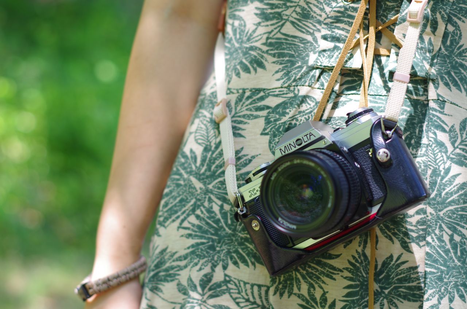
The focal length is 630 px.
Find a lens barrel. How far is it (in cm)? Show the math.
Position in the image: (310, 193)
Endpoints: (261, 200), (359, 186)
Size in pixels = sqrt((359 - 261)^2 + (200 - 186)^2) = 99 px
True size ≈ 7.2 cm
Distance from the camera = focal length * true size / size in pixels = 630 * 7.2 / 99 = 45.8 cm
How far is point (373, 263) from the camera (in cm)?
47.2
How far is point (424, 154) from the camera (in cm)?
48.4
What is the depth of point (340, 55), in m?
0.500
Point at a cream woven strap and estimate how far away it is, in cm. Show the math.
Position in the image: (225, 121)
Endpoints: (219, 32), (242, 208)
Size in pixels = sqrt((242 - 219)^2 + (208 - 32)^2) = 177 px
True size ≈ 15.2 cm
Distance from the camera = focal length * true size / size in pixels = 630 * 15.2 / 177 = 54.1 cm
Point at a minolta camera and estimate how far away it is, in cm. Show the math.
Position in the image: (328, 187)
Endpoints: (248, 232), (405, 145)
Size in pixels = sqrt((405 - 248)^2 + (232 - 145)^2) = 179 px
True size ≈ 13.2 cm
Distance from the camera = focal length * true size / size in pixels = 630 * 13.2 / 179 = 46.5 cm
